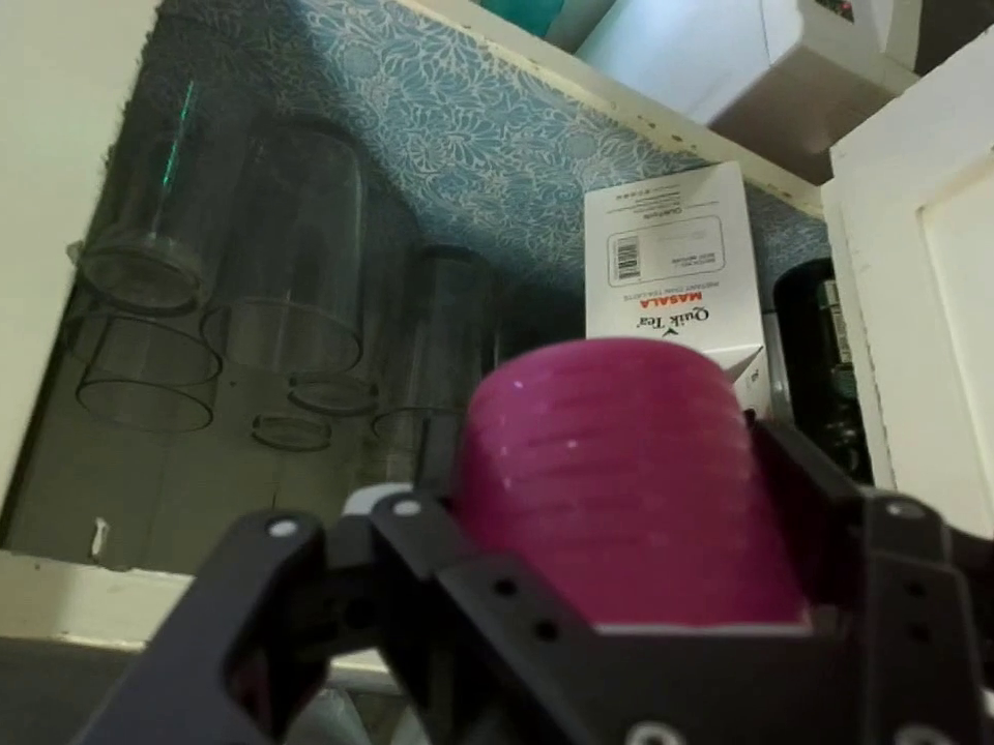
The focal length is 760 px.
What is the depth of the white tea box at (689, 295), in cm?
41.5
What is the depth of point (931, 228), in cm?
40.4
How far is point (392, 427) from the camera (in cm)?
49.0
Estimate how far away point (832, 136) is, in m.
0.563
